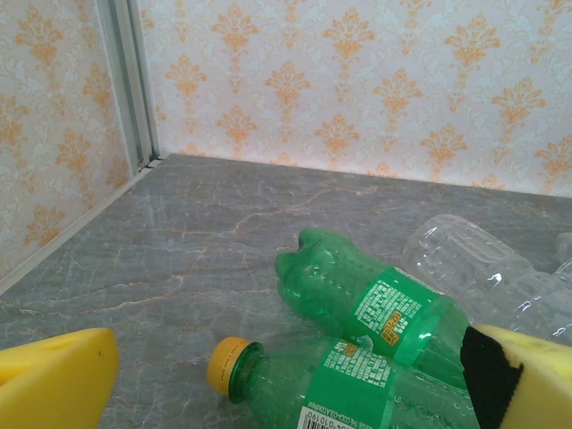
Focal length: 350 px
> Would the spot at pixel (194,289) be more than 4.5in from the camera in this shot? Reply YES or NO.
YES
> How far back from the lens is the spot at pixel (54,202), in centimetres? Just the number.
39.5
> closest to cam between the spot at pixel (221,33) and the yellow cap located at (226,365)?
yellow cap located at (226,365)
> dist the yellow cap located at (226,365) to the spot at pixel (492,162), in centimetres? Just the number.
44.5
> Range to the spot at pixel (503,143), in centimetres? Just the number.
44.9
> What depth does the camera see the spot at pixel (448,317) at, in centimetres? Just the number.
18.5
